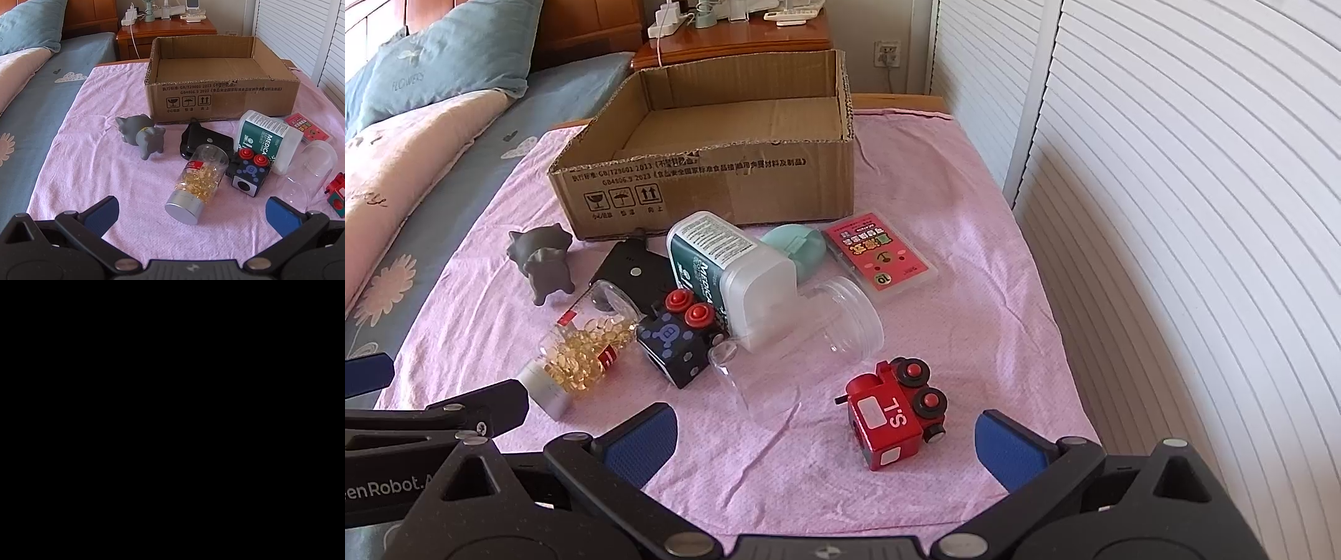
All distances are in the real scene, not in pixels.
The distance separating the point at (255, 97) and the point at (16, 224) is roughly 34.5 centimetres.
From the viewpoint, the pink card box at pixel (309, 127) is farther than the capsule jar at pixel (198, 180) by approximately 9.6 centimetres.
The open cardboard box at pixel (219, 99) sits 33.9 centimetres from the camera.
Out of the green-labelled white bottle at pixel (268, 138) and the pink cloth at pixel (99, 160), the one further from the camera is the pink cloth.
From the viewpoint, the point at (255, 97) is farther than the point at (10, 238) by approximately 27.1 centimetres.
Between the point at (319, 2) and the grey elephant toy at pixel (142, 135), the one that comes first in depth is the grey elephant toy at pixel (142, 135).
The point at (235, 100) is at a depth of 34.1 centimetres.
